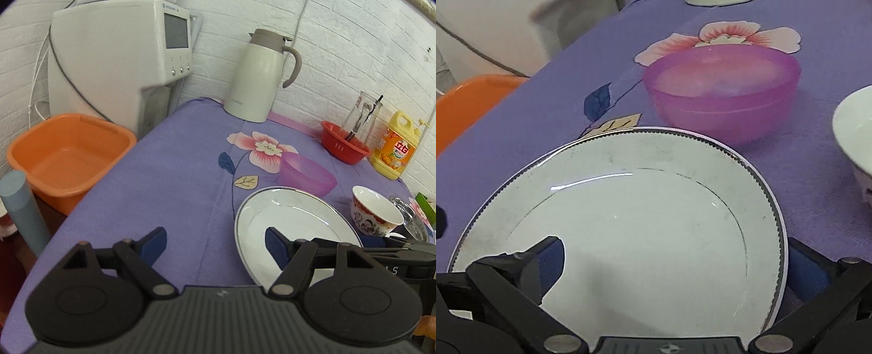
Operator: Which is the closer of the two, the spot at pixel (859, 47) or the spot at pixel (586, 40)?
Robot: spot at pixel (859, 47)
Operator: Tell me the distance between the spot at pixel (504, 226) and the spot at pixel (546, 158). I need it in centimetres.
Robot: 4.6
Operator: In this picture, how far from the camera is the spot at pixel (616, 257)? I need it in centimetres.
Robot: 16.8
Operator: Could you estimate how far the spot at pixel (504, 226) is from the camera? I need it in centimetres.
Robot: 19.0
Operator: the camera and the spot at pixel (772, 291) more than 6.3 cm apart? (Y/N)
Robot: Y
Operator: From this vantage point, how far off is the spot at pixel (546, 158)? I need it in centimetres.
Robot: 20.5
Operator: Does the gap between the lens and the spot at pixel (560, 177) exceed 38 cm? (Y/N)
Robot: N
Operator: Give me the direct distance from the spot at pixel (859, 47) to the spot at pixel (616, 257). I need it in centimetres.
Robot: 28.9
